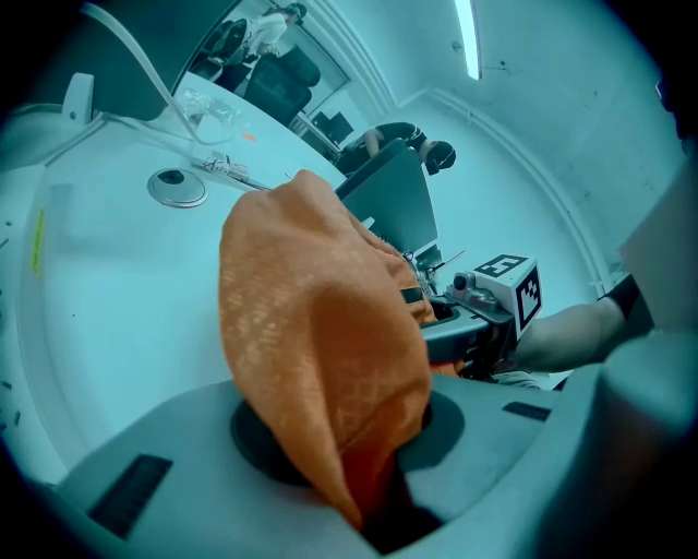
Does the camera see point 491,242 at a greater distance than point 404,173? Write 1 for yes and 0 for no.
1
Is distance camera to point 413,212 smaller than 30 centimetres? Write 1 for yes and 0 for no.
0
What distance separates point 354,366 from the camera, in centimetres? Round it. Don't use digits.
Six centimetres.
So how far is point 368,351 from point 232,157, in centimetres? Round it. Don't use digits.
Thirty-one centimetres.
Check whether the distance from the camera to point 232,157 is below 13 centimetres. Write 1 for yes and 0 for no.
0
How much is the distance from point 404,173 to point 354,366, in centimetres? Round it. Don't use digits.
Forty-five centimetres.
